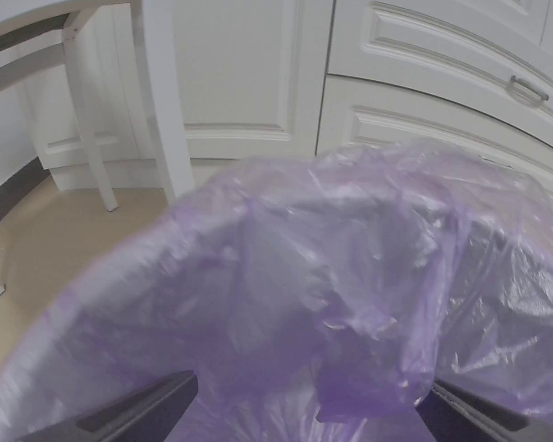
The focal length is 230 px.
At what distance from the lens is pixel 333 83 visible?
0.382m

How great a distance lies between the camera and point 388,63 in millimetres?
341

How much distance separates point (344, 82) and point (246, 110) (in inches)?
7.23

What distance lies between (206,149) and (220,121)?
7.1cm

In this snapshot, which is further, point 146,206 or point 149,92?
point 146,206

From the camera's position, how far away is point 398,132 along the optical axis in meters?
0.413

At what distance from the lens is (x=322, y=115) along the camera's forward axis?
42.2 cm

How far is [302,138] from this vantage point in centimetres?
45.5

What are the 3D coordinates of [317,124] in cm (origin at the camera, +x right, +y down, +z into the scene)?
(7.5, -18.6, 43.5)

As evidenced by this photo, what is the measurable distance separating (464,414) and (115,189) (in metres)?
0.765

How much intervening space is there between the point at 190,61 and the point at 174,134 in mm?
290

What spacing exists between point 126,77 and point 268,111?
304mm

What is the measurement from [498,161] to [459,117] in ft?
0.511

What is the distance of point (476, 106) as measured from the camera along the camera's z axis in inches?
13.26

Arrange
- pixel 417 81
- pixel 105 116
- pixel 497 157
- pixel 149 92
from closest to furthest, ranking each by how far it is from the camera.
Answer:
pixel 149 92, pixel 417 81, pixel 497 157, pixel 105 116

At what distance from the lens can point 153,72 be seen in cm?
16.5

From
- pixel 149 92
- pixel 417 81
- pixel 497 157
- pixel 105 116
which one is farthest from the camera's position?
pixel 105 116

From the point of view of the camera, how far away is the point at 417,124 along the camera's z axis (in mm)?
396

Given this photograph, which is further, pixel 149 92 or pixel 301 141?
pixel 301 141

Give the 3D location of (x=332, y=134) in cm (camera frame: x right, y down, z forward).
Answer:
(10.5, -17.0, 44.3)

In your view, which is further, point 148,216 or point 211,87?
point 148,216

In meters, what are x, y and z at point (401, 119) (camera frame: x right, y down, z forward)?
(0.230, -0.202, 0.398)

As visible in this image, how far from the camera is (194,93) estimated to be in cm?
42.4
